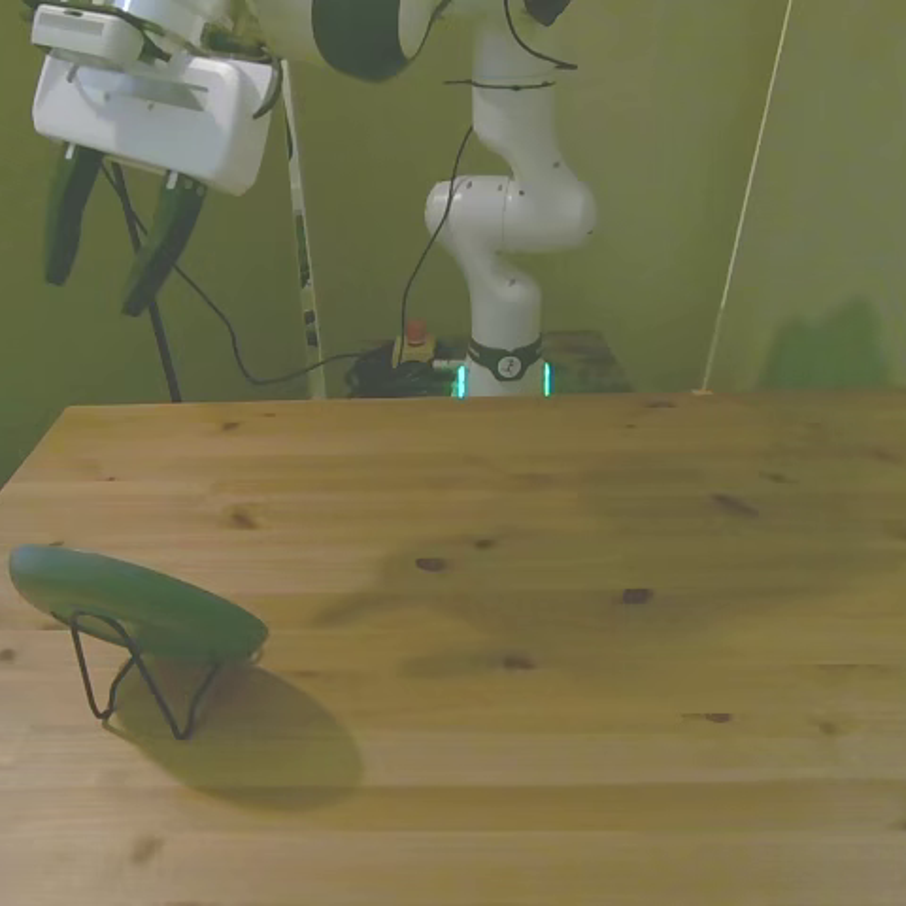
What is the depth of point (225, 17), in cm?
48.3
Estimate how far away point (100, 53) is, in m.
0.508
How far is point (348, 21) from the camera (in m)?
0.510
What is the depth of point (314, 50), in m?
0.550
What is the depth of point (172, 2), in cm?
46.2
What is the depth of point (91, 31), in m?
0.499
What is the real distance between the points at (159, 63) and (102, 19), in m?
0.058
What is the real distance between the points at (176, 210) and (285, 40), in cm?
17.6
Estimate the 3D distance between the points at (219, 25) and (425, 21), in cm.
15.5
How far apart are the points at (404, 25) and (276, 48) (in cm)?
11.3
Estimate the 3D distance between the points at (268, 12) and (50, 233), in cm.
22.9
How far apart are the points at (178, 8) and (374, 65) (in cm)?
14.4
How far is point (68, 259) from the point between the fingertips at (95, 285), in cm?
4.1
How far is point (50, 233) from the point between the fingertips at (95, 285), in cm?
5.5
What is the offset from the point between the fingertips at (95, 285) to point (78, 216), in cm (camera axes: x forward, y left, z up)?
1.2, 1.7, 5.4
